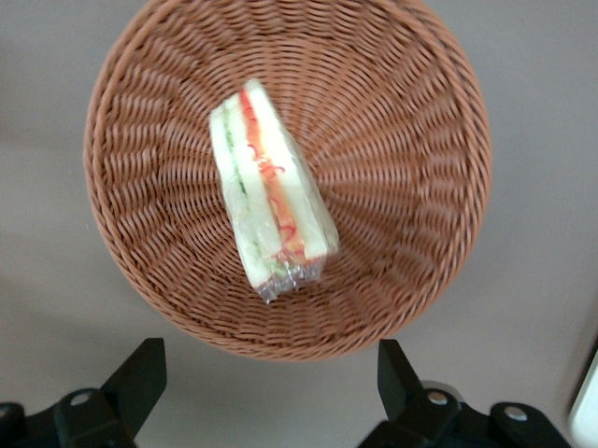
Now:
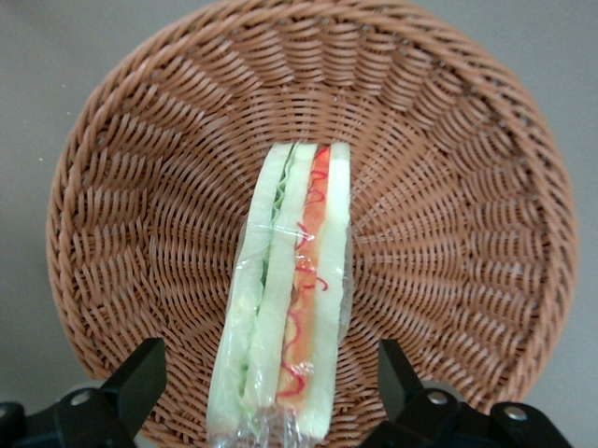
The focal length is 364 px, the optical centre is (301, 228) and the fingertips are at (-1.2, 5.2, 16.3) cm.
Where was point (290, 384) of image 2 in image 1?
[287, 233]
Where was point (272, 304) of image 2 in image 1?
[255, 200]
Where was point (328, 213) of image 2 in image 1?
[262, 126]
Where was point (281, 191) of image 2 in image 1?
[229, 135]
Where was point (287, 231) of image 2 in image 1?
[243, 154]
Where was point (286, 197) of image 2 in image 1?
[233, 136]
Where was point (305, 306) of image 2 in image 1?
[276, 189]
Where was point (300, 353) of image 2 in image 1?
[285, 214]
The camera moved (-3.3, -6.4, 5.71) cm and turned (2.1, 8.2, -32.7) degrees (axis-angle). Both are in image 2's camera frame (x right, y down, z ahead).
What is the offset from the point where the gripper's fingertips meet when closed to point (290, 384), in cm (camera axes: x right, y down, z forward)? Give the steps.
In image 1: (287, 233)
Lens distortion: small
With the camera's turn undone = (287, 233) rotated by (-2.1, -8.2, 32.7) degrees = (233, 223)
Parallax in y = 223 − 384 = -161 px
Pixels from centre = 223 − 228 = -5 px
Depth = (focal length × move down − pixels from centre × move ahead) / parallax = (364 × (-6.4) − (-5) × 5.71) / (-161) = (-2329.6 − (-28.55)) / (-161) = -2301.05 / (-161) = 14.3 cm
Right of the camera = (x − centre x) × depth / focal length = (290 − 301) × 14.3 / 364 = -0.4 cm
Down from the camera = (y − centre y) × depth / focal length = (384 − 228) × 14.3 / 364 = 6.1 cm
From the fingertips = (right, down, depth) − fingertips = (-0.4, 6.1, 14.3) − (-1.2, 5.2, 16.3) = (0.8, 0.9, -2.0) cm
Would the fingertips close on that exact spot? yes
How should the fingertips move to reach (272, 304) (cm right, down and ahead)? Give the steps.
In image 1: (255, 200)
Lens distortion: small
With the camera's turn undone = (255, 200) rotated by (-2.1, -8.2, 32.7) degrees = (223, 177)
Parallax in y = 177 − 304 = -127 px
Pixels from centre = 177 − 228 = -51 px
Depth = (focal length × move down − pixels from centre × move ahead) / parallax = (364 × (-6.4) − (-51) × 5.71) / (-127) = (-2329.6 − (-291.21)) / (-127) = -2038.39 / (-127) = 16.1 cm
Right of the camera = (x − centre x) × depth / focal length = (272 − 301) × 16.1 / 364 = -1.3 cm
Down from the camera = (y − centre y) × depth / focal length = (304 − 228) × 16.1 / 364 = 3.4 cm
From the fingertips = (right, down, depth) − fingertips = (-1.3, 3.4, 16.1) − (-1.2, 5.2, 16.3) = (-0.1, -1.8, -0.2) cm
Would the fingertips close on that exact spot? no
